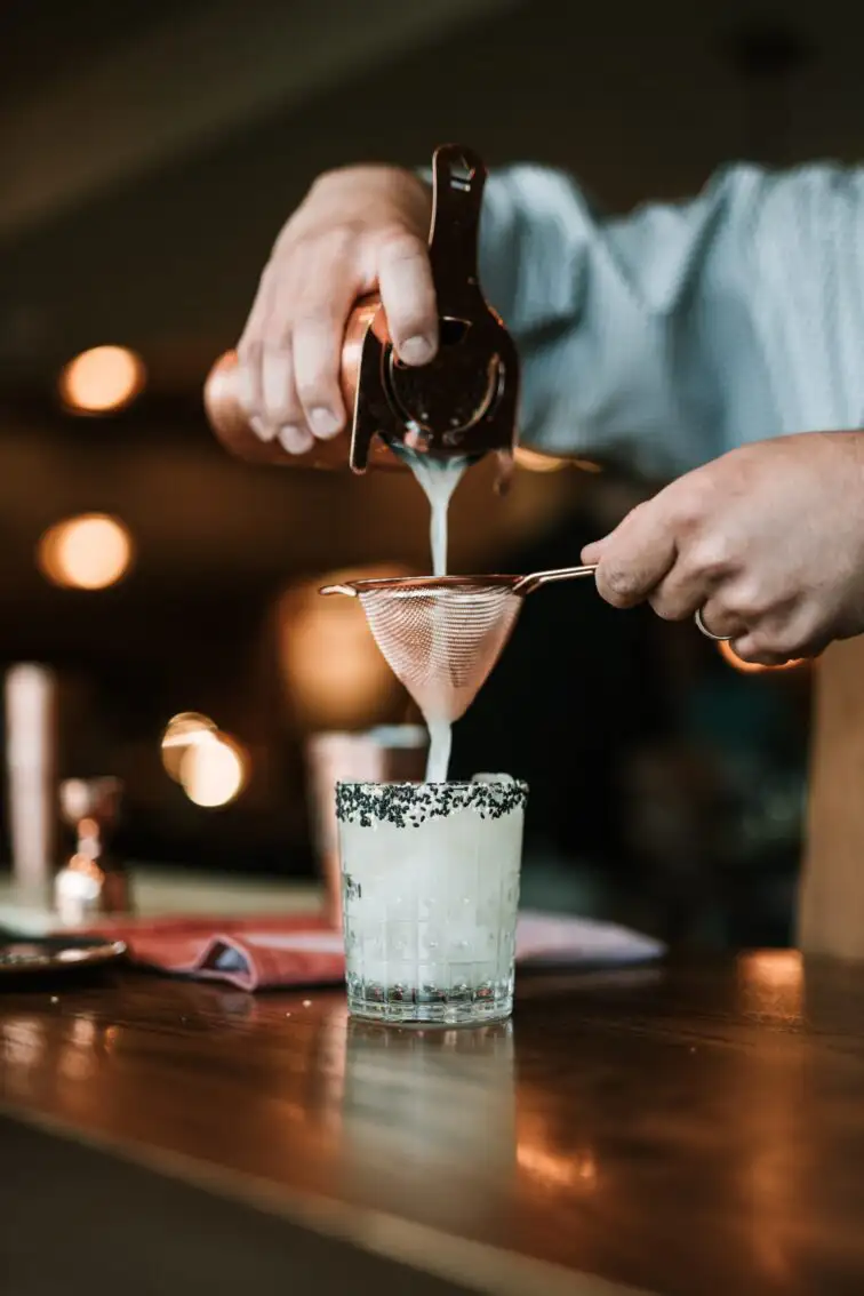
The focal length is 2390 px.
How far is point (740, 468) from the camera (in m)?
1.031
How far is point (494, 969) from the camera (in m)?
1.040
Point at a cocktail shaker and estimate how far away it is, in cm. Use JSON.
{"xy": [397, 388], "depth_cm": 113.6}
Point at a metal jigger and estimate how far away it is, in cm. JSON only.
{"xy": [90, 854], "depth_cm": 155.3}
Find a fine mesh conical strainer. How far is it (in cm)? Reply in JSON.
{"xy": [446, 629], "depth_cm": 108.0}
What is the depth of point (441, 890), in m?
1.036
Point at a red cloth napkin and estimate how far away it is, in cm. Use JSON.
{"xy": [322, 948], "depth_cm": 118.5}
